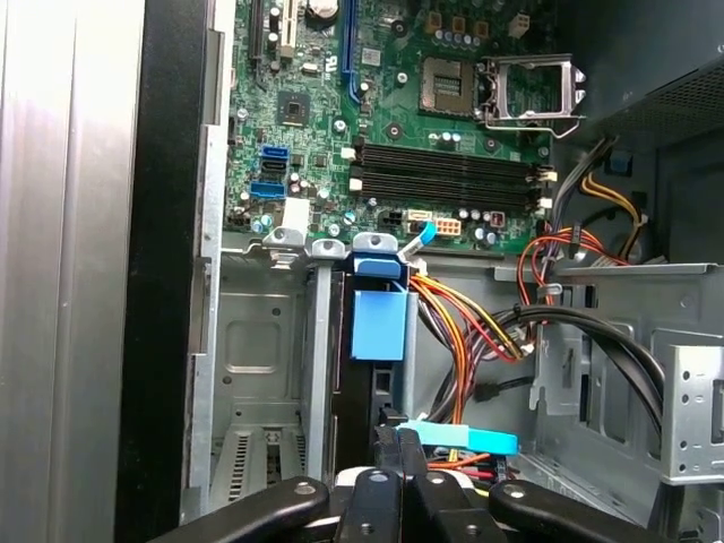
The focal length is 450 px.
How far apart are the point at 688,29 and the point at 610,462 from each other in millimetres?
251

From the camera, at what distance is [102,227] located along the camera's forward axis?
298 millimetres

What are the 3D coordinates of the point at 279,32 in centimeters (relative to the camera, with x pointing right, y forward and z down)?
(-5.5, 29.8, -16.5)

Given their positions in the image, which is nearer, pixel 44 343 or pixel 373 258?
pixel 373 258

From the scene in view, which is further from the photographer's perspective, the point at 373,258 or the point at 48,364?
the point at 48,364

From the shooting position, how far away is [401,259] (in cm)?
17.3

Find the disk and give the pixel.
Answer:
(379, 321)

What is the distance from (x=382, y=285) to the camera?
0.174 metres

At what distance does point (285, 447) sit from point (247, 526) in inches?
7.76

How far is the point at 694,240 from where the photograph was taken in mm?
341

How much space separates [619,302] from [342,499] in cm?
23.0

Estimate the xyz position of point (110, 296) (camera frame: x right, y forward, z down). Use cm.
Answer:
(-17.0, 29.9, 1.3)

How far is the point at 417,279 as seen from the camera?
245 mm

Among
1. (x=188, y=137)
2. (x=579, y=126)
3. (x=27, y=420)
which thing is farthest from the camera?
(x=579, y=126)

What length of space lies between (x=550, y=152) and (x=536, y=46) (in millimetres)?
80

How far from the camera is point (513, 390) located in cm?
35.0

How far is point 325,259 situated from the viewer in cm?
16.9

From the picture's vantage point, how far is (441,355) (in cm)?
34.3
